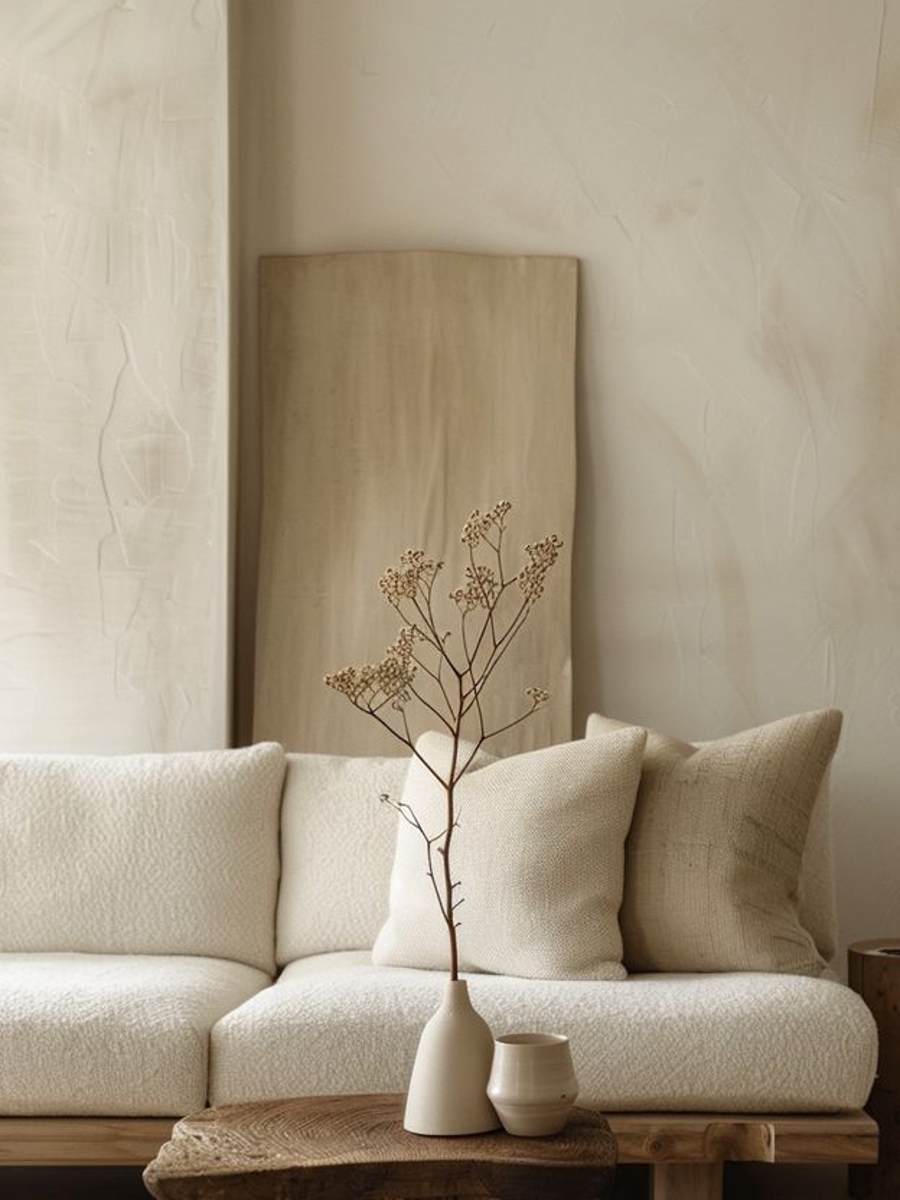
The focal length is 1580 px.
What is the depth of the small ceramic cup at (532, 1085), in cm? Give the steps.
Endpoints: (532, 1033), (532, 1138)
Physical size ≈ 12.8 cm
Size in pixels = 1138 - 1033 = 105 px
Depth = focal length * physical size / size in pixels = 1580 * 12.8 / 105 = 192.6 cm
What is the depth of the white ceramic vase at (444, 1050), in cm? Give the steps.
Endpoints: (451, 980), (459, 1137)
Physical size ≈ 19.5 cm
Size in pixels = sqrt((459 - 451)^2 + (1137 - 980)^2) = 157 px
Depth = focal length * physical size / size in pixels = 1580 * 19.5 / 157 = 196.2 cm
